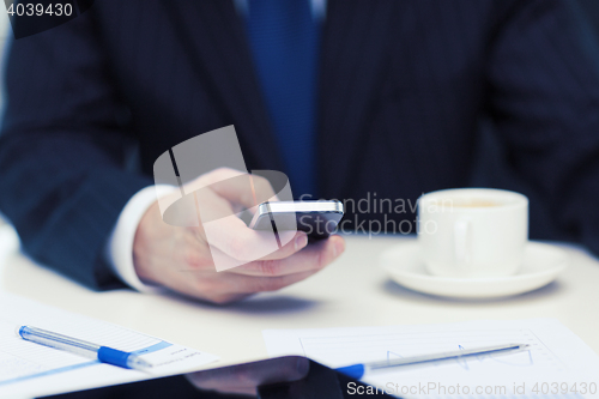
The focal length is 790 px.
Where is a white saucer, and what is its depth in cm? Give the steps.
Location: (449, 286)
Edges: (389, 272), (564, 267)
Size in pixels = sqrt((564 - 389)^2 + (272 - 267)^2) = 175 px
Physical size: about 14.0 cm
Distance = focal length * physical size / size in pixels = 790 * 14.0 / 175 = 63.2 cm
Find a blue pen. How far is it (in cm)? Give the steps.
Location: (429, 358)
Edges: (338, 370), (527, 346)
Size in pixels = sqrt((527 - 338)^2 + (370 - 346)^2) = 191 px
Physical size: about 12.1 cm
Distance = focal length * physical size / size in pixels = 790 * 12.1 / 191 = 50.0 cm
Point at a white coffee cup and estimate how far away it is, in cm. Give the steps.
Location: (472, 231)
Edges: (418, 233), (527, 230)
Size in pixels = sqrt((527 - 418)^2 + (233 - 230)^2) = 109 px
Physical size: about 8.8 cm
Distance = focal length * physical size / size in pixels = 790 * 8.8 / 109 = 63.8 cm
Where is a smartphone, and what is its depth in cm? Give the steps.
Location: (298, 217)
Edges: (253, 217), (342, 217)
Size in pixels = 342 - 253 = 89 px
Physical size: about 6.0 cm
Distance = focal length * physical size / size in pixels = 790 * 6.0 / 89 = 53.3 cm
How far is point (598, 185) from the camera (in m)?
0.798
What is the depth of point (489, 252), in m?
0.636
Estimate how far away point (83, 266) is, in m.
0.689
